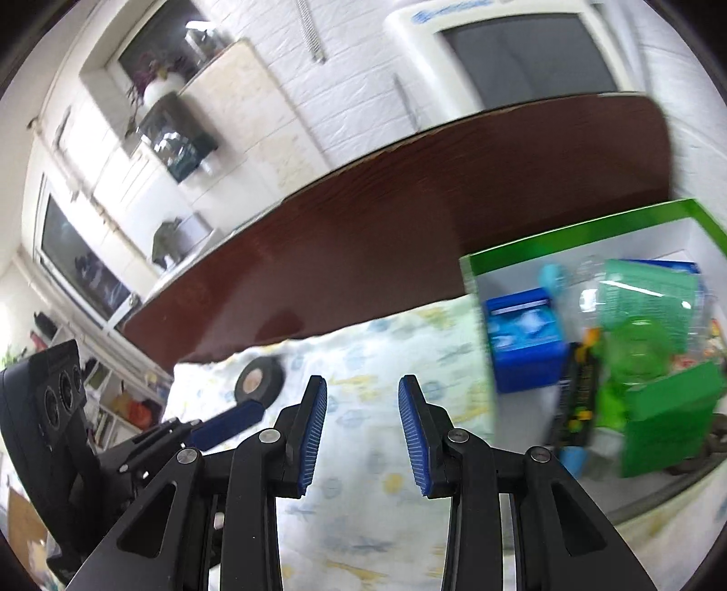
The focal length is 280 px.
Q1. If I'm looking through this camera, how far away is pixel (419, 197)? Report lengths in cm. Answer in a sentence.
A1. From the lens, pixel (419, 197) is about 19.1 centimetres away.

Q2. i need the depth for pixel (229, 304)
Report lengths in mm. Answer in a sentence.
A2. From the viewpoint of this photo, pixel (229, 304) is 301 millimetres away.

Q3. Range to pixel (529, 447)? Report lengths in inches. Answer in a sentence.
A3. Seen from the camera, pixel (529, 447) lies at a depth of 6.1 inches.

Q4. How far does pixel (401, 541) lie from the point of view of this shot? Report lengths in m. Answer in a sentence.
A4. From the viewpoint of this photo, pixel (401, 541) is 0.151 metres away.

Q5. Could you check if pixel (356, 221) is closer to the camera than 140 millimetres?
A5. No.

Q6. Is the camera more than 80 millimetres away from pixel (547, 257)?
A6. Yes.

